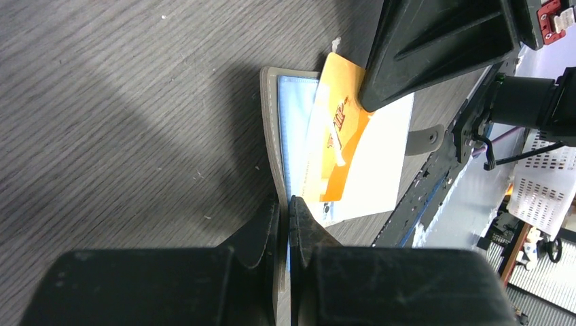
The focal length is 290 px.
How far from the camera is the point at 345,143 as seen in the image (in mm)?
188

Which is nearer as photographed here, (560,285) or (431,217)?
(431,217)

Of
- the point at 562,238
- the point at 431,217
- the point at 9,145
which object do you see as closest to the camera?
the point at 9,145

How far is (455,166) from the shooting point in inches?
15.47

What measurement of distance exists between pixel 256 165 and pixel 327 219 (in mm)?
75

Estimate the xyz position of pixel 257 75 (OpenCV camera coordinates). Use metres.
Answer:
(-0.014, -0.041, 0.136)

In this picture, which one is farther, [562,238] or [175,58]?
[562,238]

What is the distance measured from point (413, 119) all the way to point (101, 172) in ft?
0.82

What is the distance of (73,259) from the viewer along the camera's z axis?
0.109 feet

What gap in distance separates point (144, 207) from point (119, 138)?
0.097ft

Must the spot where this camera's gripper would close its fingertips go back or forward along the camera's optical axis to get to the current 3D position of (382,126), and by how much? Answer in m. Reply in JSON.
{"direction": "forward", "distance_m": 0.057}

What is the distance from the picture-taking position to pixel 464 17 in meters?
0.14

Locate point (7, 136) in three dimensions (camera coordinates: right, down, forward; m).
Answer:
(-0.080, -0.008, 0.083)

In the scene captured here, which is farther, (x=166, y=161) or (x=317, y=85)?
(x=317, y=85)

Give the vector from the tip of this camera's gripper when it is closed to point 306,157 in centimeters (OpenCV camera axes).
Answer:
(1.4, -2.2, 1.7)

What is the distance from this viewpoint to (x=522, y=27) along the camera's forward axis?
129 mm

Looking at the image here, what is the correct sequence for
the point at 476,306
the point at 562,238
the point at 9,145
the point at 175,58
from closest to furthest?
1. the point at 476,306
2. the point at 9,145
3. the point at 175,58
4. the point at 562,238

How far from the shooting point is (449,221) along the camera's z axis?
0.46 metres

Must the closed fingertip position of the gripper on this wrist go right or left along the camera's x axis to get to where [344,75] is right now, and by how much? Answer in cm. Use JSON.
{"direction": "right", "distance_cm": 3.6}

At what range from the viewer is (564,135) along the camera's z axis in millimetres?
325

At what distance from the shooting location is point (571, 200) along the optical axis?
0.62 m

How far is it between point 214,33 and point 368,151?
130mm

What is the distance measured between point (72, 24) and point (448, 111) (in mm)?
343

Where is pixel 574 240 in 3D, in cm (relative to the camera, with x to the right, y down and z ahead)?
(330.3, 87.8, 335.5)

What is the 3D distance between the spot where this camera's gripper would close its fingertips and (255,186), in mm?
17

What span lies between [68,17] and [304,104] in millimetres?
102

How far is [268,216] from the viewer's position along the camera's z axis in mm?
109
